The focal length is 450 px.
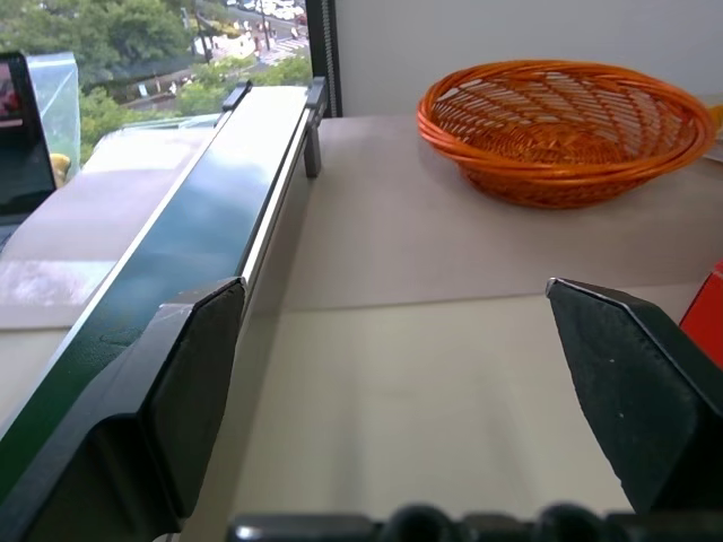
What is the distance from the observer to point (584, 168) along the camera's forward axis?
0.351 m

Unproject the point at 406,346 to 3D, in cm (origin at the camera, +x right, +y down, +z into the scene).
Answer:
(3.1, 5.0, 30.5)

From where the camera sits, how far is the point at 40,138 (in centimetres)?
54.0

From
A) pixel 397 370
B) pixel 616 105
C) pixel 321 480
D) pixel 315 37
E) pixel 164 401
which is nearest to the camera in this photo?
pixel 164 401

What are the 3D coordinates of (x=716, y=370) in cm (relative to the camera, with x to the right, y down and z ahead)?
(5.2, 1.4, 6.4)

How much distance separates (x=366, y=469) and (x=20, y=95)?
58.8 cm

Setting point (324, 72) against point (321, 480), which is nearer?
point (321, 480)

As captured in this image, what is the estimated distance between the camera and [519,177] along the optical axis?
1.191 feet

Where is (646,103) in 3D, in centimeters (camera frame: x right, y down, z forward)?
(29.6, -17.5, 45.4)

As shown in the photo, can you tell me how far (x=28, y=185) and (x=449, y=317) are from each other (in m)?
0.539

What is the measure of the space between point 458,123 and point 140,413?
52.1 cm

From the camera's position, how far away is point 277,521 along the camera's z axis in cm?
5.1

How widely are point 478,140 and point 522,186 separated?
0.144m

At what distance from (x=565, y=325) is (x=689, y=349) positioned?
2.9 centimetres

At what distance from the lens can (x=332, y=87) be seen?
0.783m

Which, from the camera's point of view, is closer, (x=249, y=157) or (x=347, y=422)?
(x=347, y=422)

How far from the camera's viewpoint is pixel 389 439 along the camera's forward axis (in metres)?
0.249

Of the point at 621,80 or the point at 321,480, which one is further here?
the point at 621,80

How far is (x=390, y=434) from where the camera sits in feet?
0.826

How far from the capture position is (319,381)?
0.285 metres

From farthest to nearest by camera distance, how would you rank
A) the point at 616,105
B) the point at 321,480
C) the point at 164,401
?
the point at 616,105 > the point at 321,480 > the point at 164,401

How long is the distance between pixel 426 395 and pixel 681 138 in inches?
13.72

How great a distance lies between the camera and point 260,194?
32.6cm
